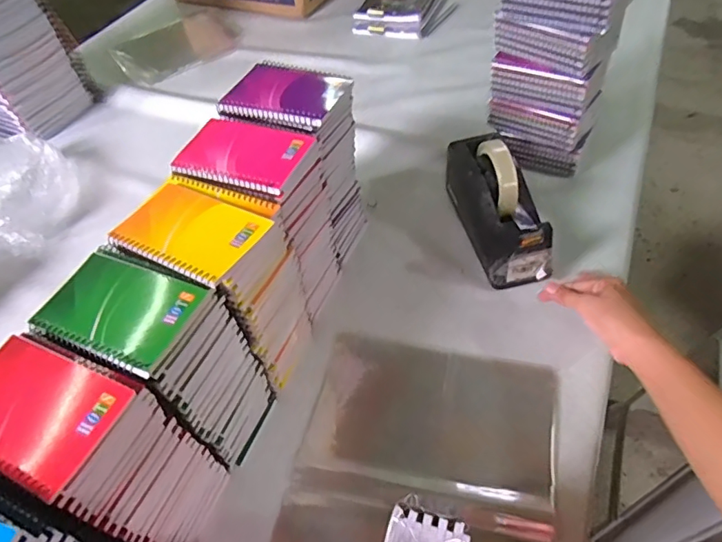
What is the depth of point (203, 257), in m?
0.478
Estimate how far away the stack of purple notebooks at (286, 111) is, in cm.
64.4
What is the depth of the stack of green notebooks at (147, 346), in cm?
49.1
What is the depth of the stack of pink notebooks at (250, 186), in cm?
59.2
